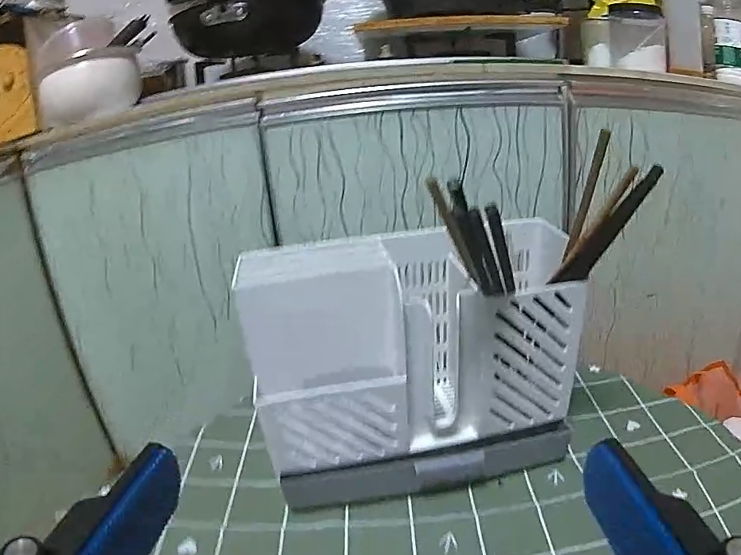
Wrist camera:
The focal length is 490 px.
Q1. Which way should I slide the crop box to centre the white slotted utensil holder located at (488, 365), left or right?
A1. right

Q2. Suppose the image were accidentally flipped left-to-right. On which side of centre would the white slotted utensil holder located at (488, 365) then be, right or left?
A2. left

